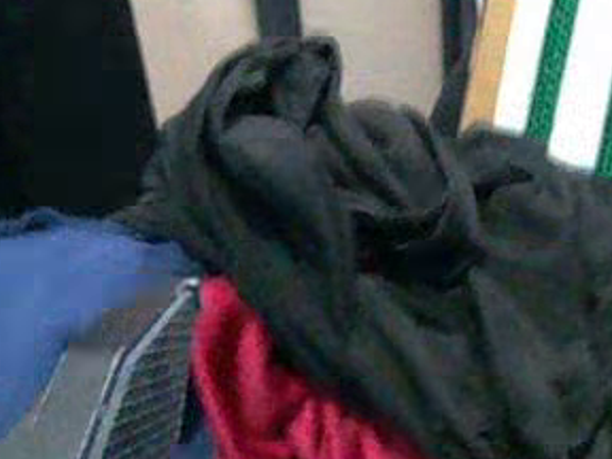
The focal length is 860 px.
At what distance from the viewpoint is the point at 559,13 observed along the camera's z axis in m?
0.379

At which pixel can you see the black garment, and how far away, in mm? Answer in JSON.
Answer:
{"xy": [438, 249], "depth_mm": 315}

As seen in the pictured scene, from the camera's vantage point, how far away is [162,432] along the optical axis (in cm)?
9.6

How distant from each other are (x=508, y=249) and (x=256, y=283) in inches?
3.86

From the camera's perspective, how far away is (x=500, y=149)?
359 mm

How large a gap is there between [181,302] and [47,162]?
0.466 metres

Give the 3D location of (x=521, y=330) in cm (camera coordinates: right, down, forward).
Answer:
(7.8, 3.6, 30.7)

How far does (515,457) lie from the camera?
290 mm

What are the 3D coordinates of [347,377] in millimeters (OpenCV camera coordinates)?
(14, 50, 293)

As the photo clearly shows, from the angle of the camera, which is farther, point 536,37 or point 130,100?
point 130,100

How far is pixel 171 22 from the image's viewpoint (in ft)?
2.871

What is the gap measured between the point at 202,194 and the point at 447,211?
88 millimetres

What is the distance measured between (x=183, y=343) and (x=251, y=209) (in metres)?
0.199

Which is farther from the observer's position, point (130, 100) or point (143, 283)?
point (130, 100)

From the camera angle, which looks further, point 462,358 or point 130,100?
point 130,100

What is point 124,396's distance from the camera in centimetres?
8.5

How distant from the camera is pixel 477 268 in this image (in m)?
0.319

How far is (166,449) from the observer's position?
97mm
